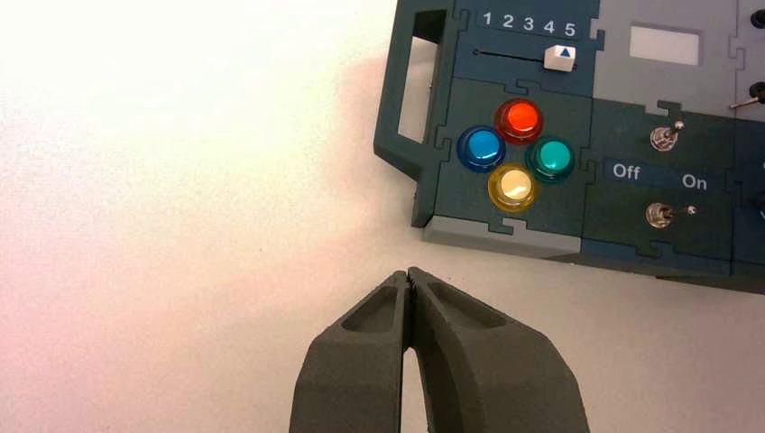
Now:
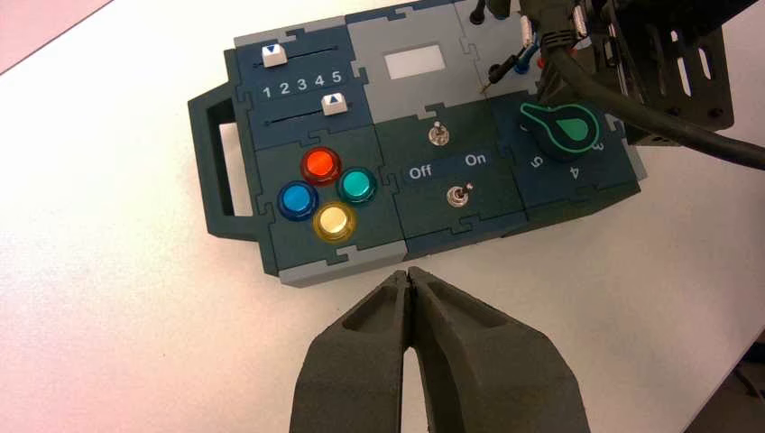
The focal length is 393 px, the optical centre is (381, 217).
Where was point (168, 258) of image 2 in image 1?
[297, 156]
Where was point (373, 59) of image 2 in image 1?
[617, 24]
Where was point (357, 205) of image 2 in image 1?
[545, 179]
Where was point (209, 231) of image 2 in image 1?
[374, 144]
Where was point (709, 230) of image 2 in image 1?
out of view
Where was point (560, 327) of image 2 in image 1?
[679, 400]
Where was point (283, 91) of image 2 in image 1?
[505, 24]
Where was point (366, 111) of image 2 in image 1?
[590, 80]
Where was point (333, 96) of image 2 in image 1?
[566, 49]
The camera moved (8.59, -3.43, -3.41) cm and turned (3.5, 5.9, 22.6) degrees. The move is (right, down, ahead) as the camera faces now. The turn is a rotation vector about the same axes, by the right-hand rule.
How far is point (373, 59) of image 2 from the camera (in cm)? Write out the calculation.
Match in image 1: (617, 24)
Lens distortion: small
With the camera's turn undone = (617, 24) rotated by (-3.5, -5.9, -22.6) degrees = (481, -2)
Disparity in x = 481 - 373 = 108 px
Pixels from centre = 481 - 381 = 100 px
Depth = (focal length · move right - pixels from centre · move ahead) / disparity = (393 · 8.59 - 100 · (-3.41)) / 108 = (3375.87 - (-341)) / 108 = 3716.87 / 108 = 34.4 cm
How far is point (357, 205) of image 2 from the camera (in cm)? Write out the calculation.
Match in image 1: (545, 179)
Lens distortion: small
With the camera's turn undone = (545, 179) rotated by (-3.5, -5.9, -22.6) degrees = (478, 154)
Disparity in x = 478 - 357 = 121 px
Pixels from centre = 478 - 381 = 97 px
Depth = (focal length · move right - pixels from centre · move ahead) / disparity = (393 · 8.59 - 97 · (-3.41)) / 121 = (3375.87 - (-330.77)) / 121 = 3706.64 / 121 = 30.6 cm
